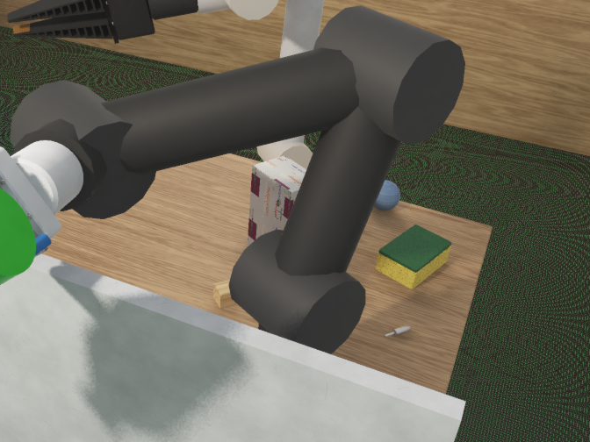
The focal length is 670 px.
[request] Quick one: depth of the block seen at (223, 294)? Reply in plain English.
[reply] The block seen at (223, 294) sits 97.2cm from the camera.
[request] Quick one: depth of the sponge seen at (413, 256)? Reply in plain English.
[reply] The sponge seen at (413, 256) sits 106.8cm from the camera.
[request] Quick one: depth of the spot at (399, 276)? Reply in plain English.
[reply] The spot at (399, 276) sits 106.7cm from the camera.
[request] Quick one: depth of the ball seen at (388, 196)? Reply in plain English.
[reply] The ball seen at (388, 196) sits 121.5cm from the camera.
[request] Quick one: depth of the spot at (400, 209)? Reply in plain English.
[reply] The spot at (400, 209) sits 126.2cm from the camera.
